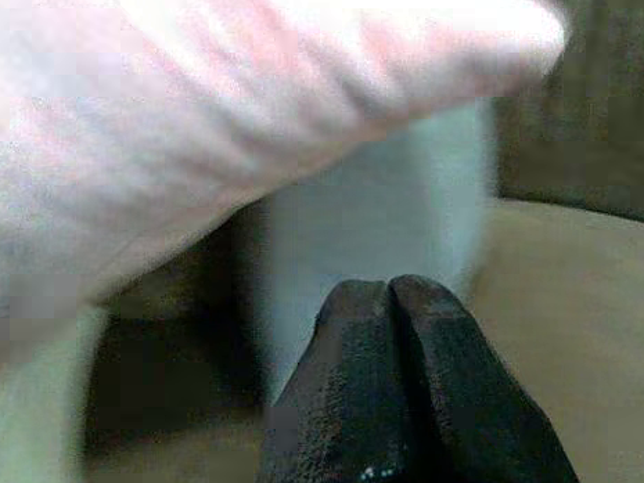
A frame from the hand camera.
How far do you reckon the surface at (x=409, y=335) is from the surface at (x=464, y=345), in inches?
I'd say 0.3 in.
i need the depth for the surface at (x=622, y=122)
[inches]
I'd say 20.1 in.
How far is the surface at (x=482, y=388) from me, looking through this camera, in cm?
6.6 cm from the camera.
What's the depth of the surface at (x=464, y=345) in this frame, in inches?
The camera is 2.9 in from the surface at (x=464, y=345).
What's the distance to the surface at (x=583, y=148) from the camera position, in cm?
I'd say 53.0 cm.
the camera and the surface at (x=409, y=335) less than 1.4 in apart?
No.
